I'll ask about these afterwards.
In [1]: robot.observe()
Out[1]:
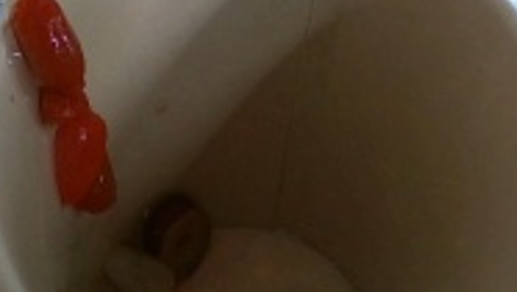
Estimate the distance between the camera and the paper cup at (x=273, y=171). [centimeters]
~15.0 centimeters.

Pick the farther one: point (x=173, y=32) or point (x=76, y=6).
Point (x=173, y=32).

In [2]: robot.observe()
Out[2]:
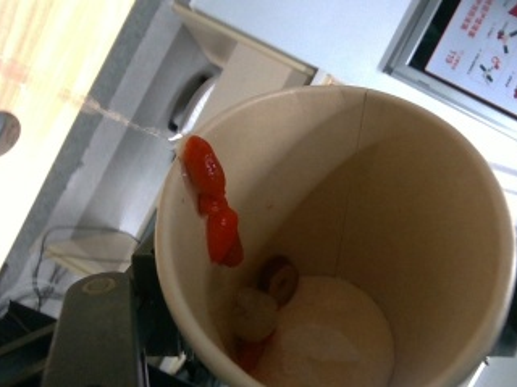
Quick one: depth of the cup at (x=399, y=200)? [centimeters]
~10.6 centimeters.

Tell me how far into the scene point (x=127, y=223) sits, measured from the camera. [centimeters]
~210.0 centimeters.

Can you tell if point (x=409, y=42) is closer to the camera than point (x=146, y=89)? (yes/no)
Yes.

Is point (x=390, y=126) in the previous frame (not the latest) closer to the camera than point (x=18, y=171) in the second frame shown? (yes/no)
Yes.

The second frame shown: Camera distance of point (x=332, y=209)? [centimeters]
~13.0 centimeters.

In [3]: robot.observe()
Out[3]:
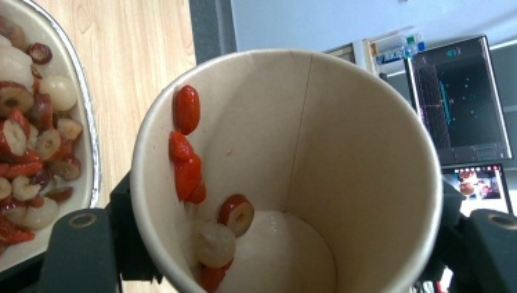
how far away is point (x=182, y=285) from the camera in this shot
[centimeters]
~5.6 centimeters.

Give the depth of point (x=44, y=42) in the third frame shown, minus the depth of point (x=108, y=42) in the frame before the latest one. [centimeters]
-24.7 centimeters.

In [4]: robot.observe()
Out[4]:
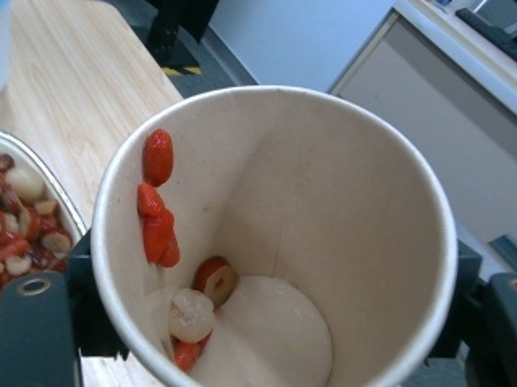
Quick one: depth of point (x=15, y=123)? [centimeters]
~35.7 centimeters.

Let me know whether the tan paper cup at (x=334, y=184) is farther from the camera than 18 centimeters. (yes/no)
No.

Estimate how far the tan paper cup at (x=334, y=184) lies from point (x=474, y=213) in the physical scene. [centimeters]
~134.2 centimeters.

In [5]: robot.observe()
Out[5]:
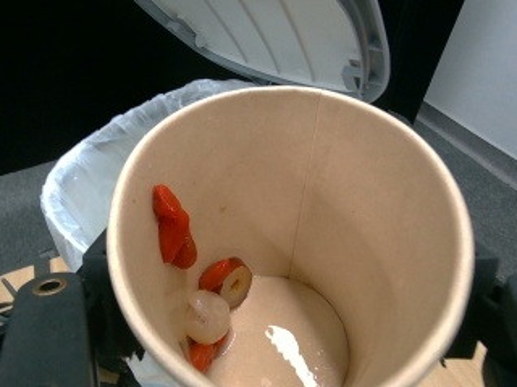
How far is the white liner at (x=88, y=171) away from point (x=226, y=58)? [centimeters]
~15.3 centimeters.

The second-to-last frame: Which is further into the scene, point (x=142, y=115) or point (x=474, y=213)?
Point (x=474, y=213).

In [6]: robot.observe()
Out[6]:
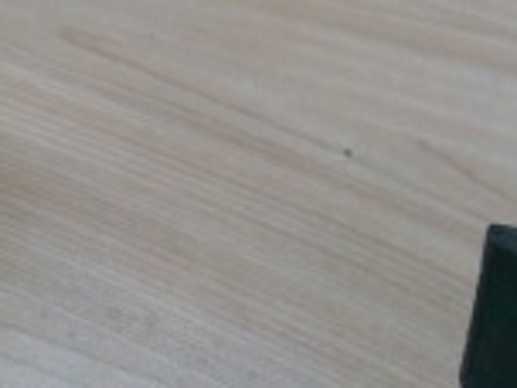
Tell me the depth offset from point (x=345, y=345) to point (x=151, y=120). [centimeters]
~3.2 centimeters.

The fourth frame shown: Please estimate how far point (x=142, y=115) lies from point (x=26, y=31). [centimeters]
~19.9 centimeters.

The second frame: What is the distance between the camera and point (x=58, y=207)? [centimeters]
~148.4 centimeters.

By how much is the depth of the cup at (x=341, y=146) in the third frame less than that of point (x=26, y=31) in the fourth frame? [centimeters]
33.7 centimeters.

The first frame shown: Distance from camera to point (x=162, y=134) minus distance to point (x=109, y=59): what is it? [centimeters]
~3.0 centimeters.

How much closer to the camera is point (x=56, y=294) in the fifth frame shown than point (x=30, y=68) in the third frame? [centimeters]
7.6 centimeters.

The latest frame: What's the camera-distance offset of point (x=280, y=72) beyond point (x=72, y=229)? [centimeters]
~4.4 centimeters.

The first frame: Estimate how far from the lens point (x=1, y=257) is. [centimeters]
~6.3 centimeters.

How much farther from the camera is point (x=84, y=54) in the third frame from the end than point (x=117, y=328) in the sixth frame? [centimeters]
29.3 centimeters.

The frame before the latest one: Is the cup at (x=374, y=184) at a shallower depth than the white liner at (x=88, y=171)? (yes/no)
Yes.

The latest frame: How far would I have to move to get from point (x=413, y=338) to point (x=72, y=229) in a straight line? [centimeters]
~9.1 centimeters.

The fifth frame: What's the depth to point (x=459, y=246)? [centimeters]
~7.0 centimeters.

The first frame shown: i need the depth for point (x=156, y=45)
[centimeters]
~10.7 centimeters.

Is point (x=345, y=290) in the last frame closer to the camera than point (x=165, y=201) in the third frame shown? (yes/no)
No.

